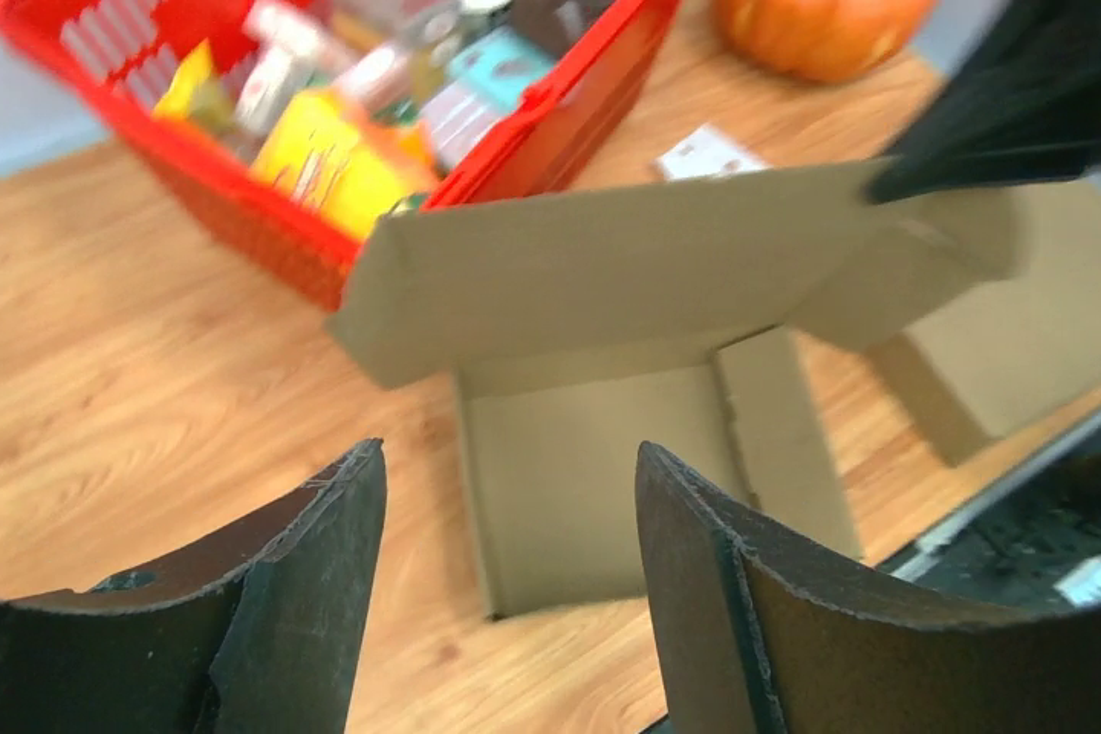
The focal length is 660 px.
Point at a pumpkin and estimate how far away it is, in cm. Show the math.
Pixel: (817, 38)
Edge pixels: (724, 41), (907, 41)
Size in pixels = 907 − 724 = 183 px
Actual size ≈ 17.5 cm
Distance = focal length × actual size ÷ size in pixels = 660 × 17.5 ÷ 183 = 63.1 cm
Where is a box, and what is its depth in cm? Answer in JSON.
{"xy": [606, 305], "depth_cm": 40.1}
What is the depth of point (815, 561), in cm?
8.4
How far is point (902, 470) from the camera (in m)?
0.551
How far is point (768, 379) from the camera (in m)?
0.530
